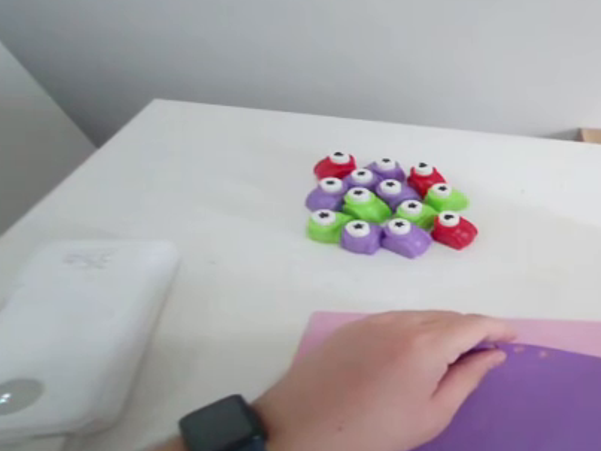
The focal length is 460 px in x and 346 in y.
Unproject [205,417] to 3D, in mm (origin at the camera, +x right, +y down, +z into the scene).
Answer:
(-37, 109, 243)

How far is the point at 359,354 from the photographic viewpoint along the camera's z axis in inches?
9.02

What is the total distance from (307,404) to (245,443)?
2.7 centimetres

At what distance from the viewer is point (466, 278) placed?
13.35 inches

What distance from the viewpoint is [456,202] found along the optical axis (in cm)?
38.9

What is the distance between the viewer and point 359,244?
366mm

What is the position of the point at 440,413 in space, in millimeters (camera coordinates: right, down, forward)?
(61, 126, 233)

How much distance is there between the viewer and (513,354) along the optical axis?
27.4cm

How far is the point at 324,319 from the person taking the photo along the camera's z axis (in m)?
0.334

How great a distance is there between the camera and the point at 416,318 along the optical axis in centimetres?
24.0

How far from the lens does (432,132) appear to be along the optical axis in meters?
0.493

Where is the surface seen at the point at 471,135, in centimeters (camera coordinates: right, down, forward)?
(15.9, -12.8, 48.0)

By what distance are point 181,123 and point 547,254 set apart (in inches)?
14.41

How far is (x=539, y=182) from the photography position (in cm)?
41.0
